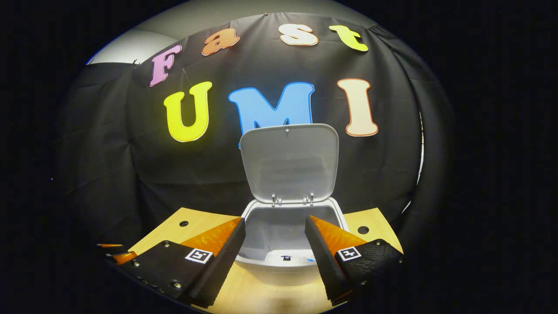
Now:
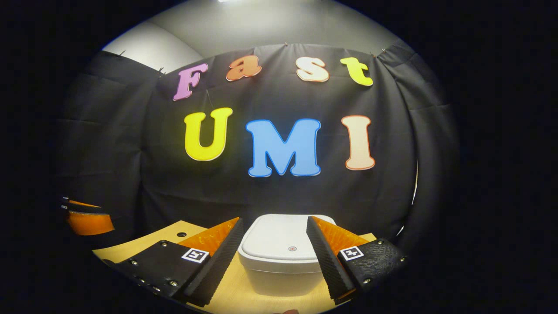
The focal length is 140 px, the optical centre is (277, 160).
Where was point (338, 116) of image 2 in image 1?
[333, 79]
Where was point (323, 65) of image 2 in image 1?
[310, 30]
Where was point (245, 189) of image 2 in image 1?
[239, 165]
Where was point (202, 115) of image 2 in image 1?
[181, 94]
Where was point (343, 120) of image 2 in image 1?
[339, 83]
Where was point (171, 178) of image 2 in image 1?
[163, 166]
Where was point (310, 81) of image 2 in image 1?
[297, 45]
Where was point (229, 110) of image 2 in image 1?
[208, 84]
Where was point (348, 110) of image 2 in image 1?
[344, 74]
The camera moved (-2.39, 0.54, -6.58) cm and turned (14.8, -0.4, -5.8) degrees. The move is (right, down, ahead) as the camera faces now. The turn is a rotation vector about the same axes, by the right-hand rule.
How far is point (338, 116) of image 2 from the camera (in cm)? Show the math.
Same point in image 1: (333, 79)
Lens distortion: too large to triangulate
Depth ≈ 62.5 cm
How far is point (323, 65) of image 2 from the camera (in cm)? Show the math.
Same point in image 1: (310, 30)
Lens distortion: too large to triangulate
Depth ≈ 63.5 cm
